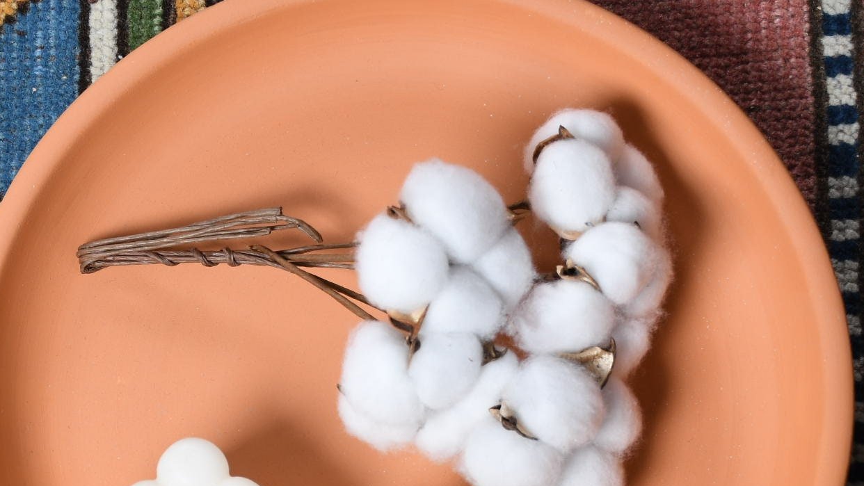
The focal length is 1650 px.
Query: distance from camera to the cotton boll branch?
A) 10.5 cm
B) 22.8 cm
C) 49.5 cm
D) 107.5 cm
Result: C)
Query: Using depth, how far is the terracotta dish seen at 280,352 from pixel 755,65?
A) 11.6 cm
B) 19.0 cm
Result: B)
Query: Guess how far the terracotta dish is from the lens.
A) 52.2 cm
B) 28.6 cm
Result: A)
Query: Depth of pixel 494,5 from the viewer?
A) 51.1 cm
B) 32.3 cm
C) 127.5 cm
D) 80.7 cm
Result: A)
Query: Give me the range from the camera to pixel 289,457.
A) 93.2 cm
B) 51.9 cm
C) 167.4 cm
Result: B)
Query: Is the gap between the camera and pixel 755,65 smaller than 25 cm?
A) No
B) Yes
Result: A)
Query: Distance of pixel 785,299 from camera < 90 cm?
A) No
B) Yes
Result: B)
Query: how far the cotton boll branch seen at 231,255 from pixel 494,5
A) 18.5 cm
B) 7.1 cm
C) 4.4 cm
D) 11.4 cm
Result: D)
